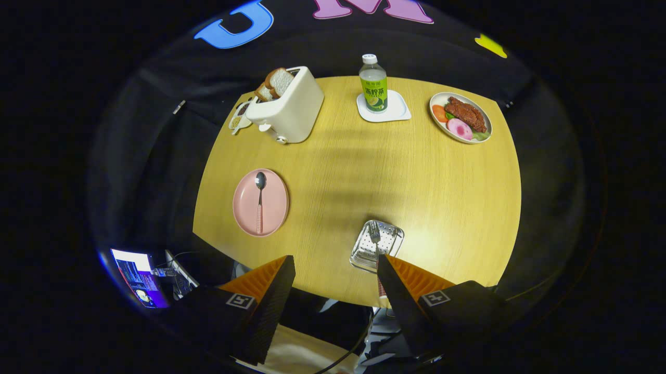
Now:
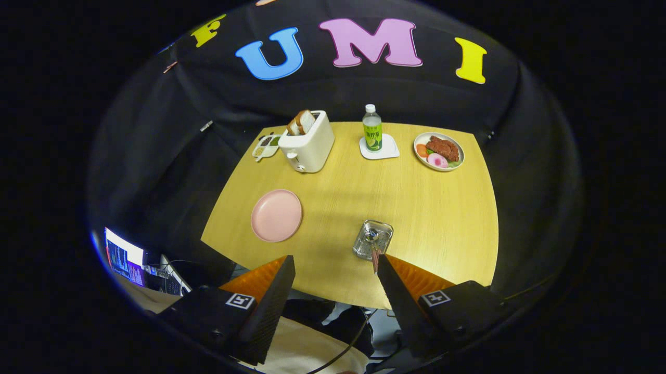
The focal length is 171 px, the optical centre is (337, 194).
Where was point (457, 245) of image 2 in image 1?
[475, 240]
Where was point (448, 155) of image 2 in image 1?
[473, 123]
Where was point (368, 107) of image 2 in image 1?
[367, 57]
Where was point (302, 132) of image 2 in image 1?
[275, 96]
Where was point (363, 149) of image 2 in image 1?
[362, 109]
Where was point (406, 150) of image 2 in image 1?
[419, 111]
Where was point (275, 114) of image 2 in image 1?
[253, 77]
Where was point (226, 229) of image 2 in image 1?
[213, 220]
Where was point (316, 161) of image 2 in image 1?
[299, 129]
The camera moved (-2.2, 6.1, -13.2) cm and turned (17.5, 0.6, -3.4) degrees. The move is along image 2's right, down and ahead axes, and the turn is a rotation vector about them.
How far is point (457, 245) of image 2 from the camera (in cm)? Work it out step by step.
Match in image 1: (475, 240)
Lens distortion: too large to triangulate
Depth by eye: about 37.3 cm
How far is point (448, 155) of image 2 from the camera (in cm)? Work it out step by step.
Match in image 1: (473, 123)
Lens distortion: too large to triangulate
Depth by eye: about 48.1 cm
